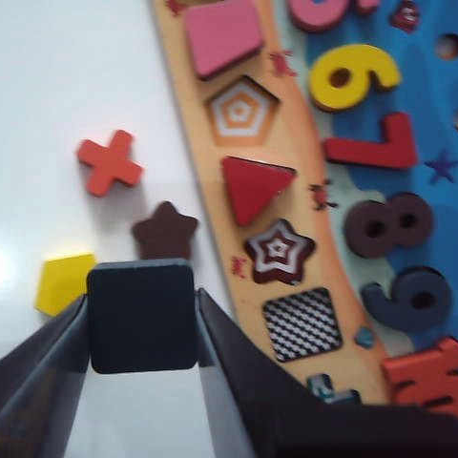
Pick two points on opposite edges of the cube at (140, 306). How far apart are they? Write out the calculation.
Real size ≈ 2.8 cm
Endpoints: (138, 261), (145, 371)
Apparent size = √((145 − 138)² + (371 − 261)²) = 110 px
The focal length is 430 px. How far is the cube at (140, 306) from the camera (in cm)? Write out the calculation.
Distance = focal length × real size / apparent size = 430 × 2.8 / 110 = 10.9 cm
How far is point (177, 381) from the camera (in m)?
0.240
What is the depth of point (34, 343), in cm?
8.4
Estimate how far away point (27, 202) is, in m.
0.226
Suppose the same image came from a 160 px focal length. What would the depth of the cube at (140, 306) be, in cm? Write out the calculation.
Distance = focal length × real size / apparent size = 160 × 2.8 / 110 = 4.1 cm
